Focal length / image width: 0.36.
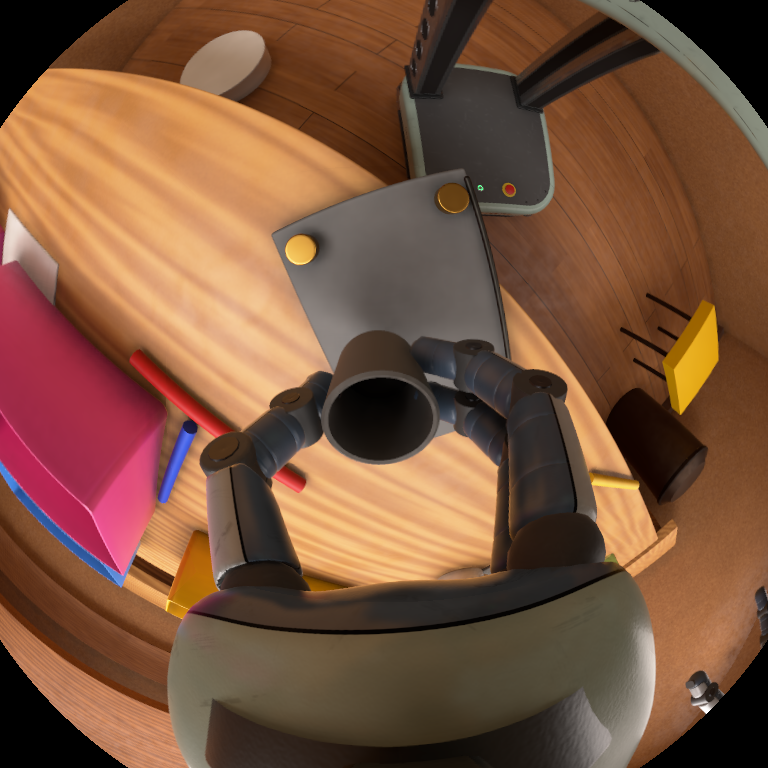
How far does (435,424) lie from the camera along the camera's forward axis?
0.335 ft

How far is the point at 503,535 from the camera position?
0.198 feet

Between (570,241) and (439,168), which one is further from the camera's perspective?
(570,241)

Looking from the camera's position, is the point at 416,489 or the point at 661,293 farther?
the point at 661,293

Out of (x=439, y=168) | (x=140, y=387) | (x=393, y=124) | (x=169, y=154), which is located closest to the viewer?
(x=169, y=154)

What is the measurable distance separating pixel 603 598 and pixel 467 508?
30.3 cm

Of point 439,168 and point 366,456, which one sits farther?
point 439,168

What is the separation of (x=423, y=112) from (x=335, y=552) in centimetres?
106.4

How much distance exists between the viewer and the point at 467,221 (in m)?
0.138

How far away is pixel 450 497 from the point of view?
0.911 ft

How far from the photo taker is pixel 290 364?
19.5 cm

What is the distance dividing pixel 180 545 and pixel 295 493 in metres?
0.361

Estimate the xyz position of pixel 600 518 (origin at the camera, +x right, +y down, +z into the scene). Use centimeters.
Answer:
(40.2, 25.0, 36.3)

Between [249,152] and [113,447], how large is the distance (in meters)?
0.234

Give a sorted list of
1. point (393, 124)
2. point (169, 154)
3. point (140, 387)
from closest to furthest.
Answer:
point (169, 154) → point (140, 387) → point (393, 124)

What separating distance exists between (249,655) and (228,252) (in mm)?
199

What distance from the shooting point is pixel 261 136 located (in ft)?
0.373

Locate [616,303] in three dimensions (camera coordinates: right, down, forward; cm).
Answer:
(124.6, -43.1, 108.0)

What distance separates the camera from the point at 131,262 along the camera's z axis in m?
0.142

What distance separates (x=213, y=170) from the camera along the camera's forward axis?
0.396ft

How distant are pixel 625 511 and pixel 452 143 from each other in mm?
1031

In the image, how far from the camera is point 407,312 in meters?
0.165

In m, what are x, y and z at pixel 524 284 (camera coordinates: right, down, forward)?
(0.612, -0.434, 1.053)
